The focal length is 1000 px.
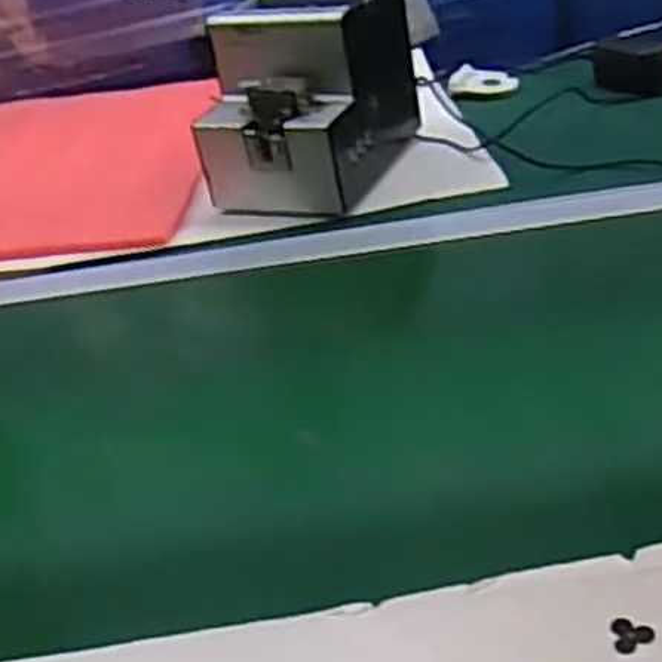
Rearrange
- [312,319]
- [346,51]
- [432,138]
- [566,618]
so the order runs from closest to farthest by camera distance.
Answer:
1. [566,618]
2. [346,51]
3. [432,138]
4. [312,319]

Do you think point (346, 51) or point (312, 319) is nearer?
point (346, 51)

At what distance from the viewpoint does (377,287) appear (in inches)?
53.52

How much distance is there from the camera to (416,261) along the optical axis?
1.344m

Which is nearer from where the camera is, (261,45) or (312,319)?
(261,45)

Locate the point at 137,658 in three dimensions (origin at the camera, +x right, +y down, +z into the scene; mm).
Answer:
(-85, 145, 443)

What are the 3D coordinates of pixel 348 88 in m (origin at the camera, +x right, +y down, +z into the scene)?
(0.015, -0.194, 0.828)

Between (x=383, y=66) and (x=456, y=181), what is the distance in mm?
121

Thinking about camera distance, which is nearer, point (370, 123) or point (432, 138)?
point (370, 123)

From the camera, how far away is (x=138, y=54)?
1.198m

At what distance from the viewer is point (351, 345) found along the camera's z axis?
4.522ft

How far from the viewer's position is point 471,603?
444 millimetres

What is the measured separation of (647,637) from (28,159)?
0.895 meters

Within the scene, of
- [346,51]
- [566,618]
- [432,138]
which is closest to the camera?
[566,618]

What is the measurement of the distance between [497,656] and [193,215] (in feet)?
1.840

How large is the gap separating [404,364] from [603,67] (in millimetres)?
509

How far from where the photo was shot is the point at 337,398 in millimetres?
1395

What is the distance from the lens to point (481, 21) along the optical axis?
1180 mm

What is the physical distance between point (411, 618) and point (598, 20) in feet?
3.073

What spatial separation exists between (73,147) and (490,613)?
826 mm

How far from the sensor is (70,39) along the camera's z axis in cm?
118.3

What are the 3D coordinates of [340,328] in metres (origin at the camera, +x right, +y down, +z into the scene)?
(0.015, -0.002, 1.377)

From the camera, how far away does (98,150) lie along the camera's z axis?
3.640 feet
